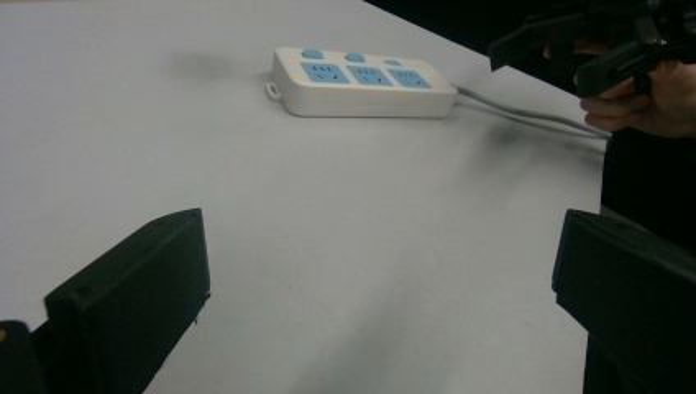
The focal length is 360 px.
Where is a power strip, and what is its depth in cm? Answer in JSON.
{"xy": [329, 84], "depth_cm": 27.9}
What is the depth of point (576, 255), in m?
0.074
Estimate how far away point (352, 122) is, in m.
0.304
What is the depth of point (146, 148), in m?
0.221
